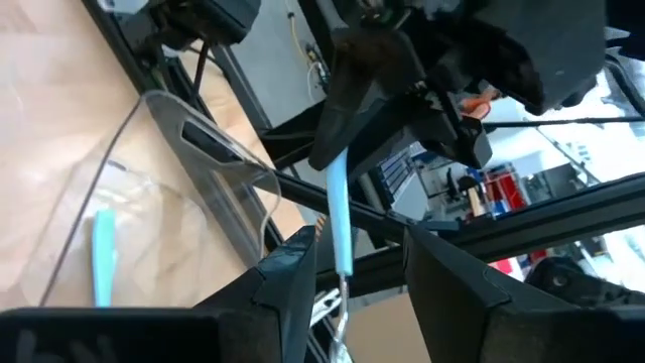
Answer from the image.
So how far away from us is point (113,123) in this picture?
(A) 10.0 cm
(B) 22.6 cm
(C) 33.9 cm
(D) 15.0 cm
-> C
Estimate, in the real 3D scene, the distance from point (243,263) to point (273,99).
(A) 208.0 cm
(B) 145.2 cm
(C) 298.1 cm
-> A
Please report the distance between the lens and point (265,78).
(A) 237.3 cm
(B) 407.9 cm
-> A
Camera-to-point (273,99) range?
(A) 236.3 cm
(B) 454.0 cm
(C) 872.3 cm
(D) 1676.0 cm
-> A
I'd like the distance from the camera to point (627,211).
(A) 28.0 cm
(B) 51.9 cm
-> A
Now determine: point (287,29) or point (243,263), which is farther from the camera?
(A) point (243,263)
(B) point (287,29)
-> B
Please compute the straight-line distance between point (287,29) and point (113,123).
(A) 152.3 cm
(B) 310.6 cm
(C) 74.6 cm
(D) 633.7 cm
-> B
How far back from the lens is point (339,63)?
(A) 19.2 cm
(B) 46.9 cm
(C) 30.0 cm
-> A
